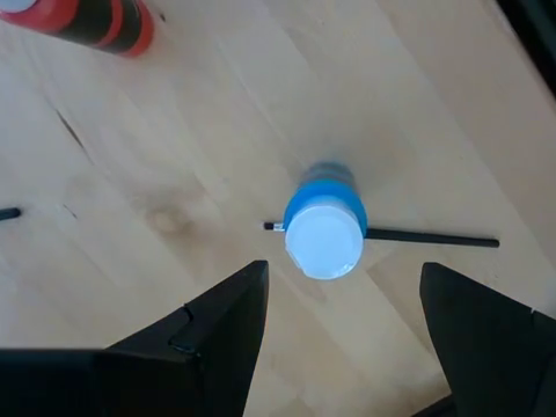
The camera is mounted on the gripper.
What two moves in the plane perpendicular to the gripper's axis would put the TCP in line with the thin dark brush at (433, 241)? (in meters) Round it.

0.06 m to the right; 0.04 m down

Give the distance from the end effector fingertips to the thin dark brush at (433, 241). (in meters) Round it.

0.13 m

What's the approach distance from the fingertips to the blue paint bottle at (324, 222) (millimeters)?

21 mm

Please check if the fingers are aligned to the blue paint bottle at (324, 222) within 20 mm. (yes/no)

Yes

